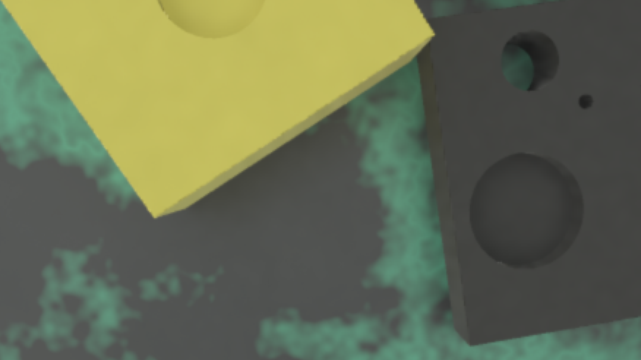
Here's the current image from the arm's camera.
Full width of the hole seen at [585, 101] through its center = 7 millimeters
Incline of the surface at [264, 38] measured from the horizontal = 0 deg
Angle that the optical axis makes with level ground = 89 deg
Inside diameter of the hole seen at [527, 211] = 52 millimeters
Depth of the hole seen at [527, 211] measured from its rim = 12 millimeters
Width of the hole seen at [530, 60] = 26 millimeters
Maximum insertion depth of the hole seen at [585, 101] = 9 millimeters
